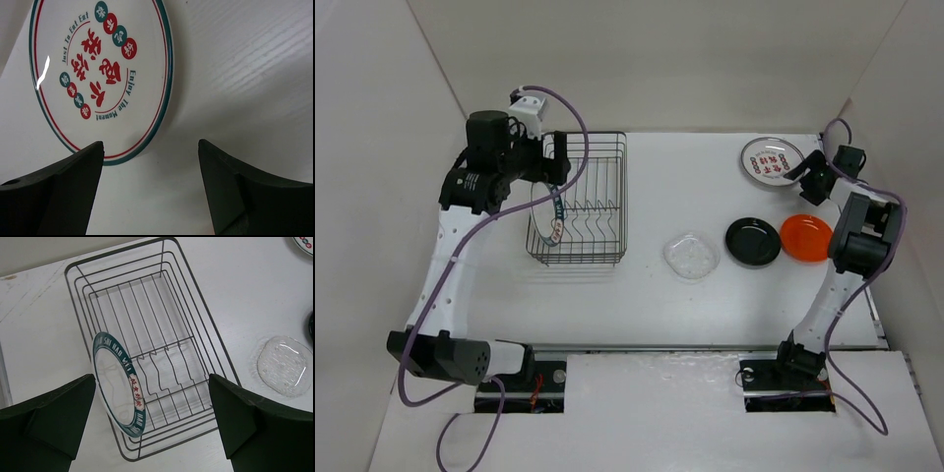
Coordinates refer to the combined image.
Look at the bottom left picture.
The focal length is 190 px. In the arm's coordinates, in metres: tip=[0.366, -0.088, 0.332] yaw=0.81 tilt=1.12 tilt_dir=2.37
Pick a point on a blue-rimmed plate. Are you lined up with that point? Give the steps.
Blue-rimmed plate: pixel (115, 384)
Spot straight below the gripper: (151, 394)
Offset right in the image ≈ -0.087 m
Offset up in the image ≈ 0.025 m
Image right, in the arm's axes = (cos(yaw), sin(yaw)) = (cos(0.81), sin(0.81)) = (0.689, 0.724)
Image up, in the arm's axes = (-sin(yaw), cos(yaw)) = (-0.724, 0.689)
Move = offset right · image right + offset up · image up = -0.087 · (0.689, 0.724) + 0.025 · (-0.724, 0.689) = (-0.078, -0.046) m
Target = tip + move = (0.366, -0.088) + (-0.078, -0.046) = (0.288, -0.134) m
Distance to move = √((-0.078)² + (-0.046)²) = 0.091 m
Lined up (within 0.02 m)? 0.091 ≥ 0.02, so no
